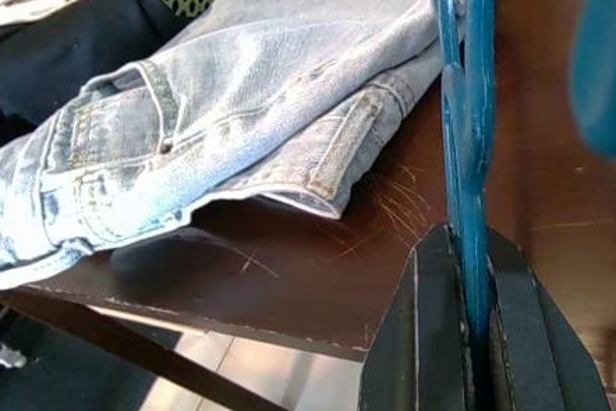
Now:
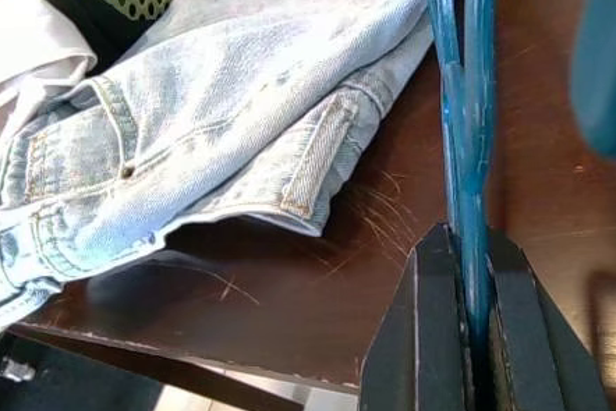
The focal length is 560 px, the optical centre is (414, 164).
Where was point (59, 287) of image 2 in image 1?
[90, 250]
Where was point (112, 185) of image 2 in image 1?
[150, 159]
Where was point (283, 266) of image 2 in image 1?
[302, 244]
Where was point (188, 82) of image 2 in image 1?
[227, 72]
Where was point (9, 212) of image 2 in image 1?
[54, 175]
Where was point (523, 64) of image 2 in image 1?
[536, 77]
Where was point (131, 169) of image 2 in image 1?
[169, 146]
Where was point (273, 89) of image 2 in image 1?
[306, 83]
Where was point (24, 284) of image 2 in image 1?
[61, 243]
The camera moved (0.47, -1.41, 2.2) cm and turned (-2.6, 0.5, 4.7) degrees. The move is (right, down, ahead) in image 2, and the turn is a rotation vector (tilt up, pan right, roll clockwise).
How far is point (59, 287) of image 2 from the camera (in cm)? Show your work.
Same point in image 1: (90, 250)
Lens distortion: small
Without the rotation = (90, 250) rotated by (2.6, -0.5, -4.7) degrees = (93, 251)
Shift in y = 251 - 287 = -36 px
Pixels from centre = 251 - 164 = 87 px
Depth = (focal length × move down - pixels from centre × move ahead) / shift = (560 × (-1.41) - 87 × 2.2) / (-36) = (-789.6 - 191.4) / (-36) = -981 / (-36) = 27.2 cm
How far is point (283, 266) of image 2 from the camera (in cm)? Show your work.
Same point in image 1: (302, 244)
Lens distortion: small
Without the rotation = (302, 244) rotated by (2.6, -0.5, -4.7) degrees = (303, 227)
Shift in y = 227 - 266 = -39 px
Pixels from centre = 227 - 164 = 63 px
Depth = (focal length × move down - pixels from centre × move ahead) / shift = (560 × (-1.41) - 63 × 2.2) / (-39) = (-789.6 - 138.6) / (-39) = -928.2 / (-39) = 23.8 cm
